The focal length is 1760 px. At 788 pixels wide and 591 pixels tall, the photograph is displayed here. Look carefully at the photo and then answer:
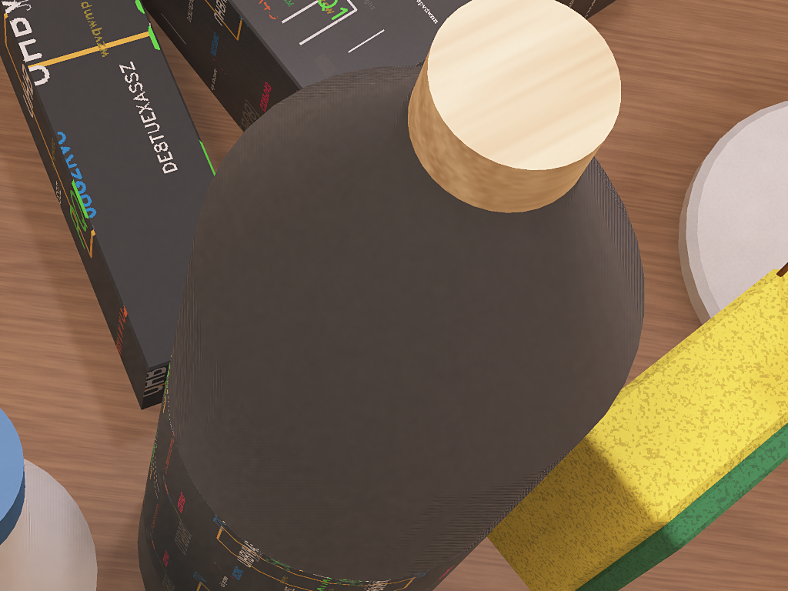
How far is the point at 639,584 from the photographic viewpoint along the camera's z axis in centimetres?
56.6

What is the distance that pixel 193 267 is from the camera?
32.8 centimetres

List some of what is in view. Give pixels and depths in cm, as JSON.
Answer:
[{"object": "bottle", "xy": [396, 315], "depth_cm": 29.4}]

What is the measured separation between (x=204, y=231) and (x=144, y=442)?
0.777ft

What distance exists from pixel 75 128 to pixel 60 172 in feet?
0.055

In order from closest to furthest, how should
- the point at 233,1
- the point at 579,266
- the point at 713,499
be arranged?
1. the point at 579,266
2. the point at 713,499
3. the point at 233,1

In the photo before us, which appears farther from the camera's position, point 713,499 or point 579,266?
point 713,499

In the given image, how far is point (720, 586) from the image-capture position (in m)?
0.571

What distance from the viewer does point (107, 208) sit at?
1.759ft

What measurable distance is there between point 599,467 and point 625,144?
0.252 m

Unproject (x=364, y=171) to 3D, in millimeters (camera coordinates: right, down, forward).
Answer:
(-5, -20, 290)

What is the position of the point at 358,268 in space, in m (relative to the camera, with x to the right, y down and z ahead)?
(-0.006, -0.005, 0.294)

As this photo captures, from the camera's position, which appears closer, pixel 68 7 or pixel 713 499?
pixel 713 499

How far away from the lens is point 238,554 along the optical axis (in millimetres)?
403

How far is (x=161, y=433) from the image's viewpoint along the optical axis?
424mm

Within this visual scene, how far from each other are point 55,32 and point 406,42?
11.1 centimetres

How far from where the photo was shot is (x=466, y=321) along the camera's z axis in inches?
11.55

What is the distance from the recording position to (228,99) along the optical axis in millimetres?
592
